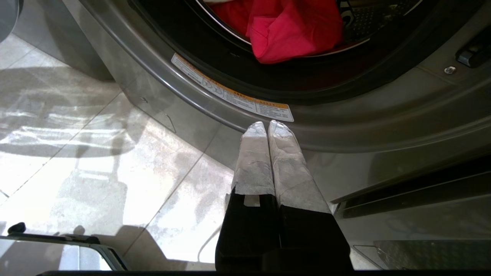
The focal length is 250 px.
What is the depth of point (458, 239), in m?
0.334
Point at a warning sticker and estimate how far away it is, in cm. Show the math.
Location: (233, 97)
Edge pixels: (174, 65), (293, 120)
Apparent size = sqrt((293 - 174)^2 + (120 - 65)^2) = 131 px
Real size ≈ 24.2 cm
Distance from the camera = focal length * real size / apparent size = 250 * 24.2 / 131 = 46.2 cm
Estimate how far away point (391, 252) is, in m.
0.507
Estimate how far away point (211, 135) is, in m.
0.559
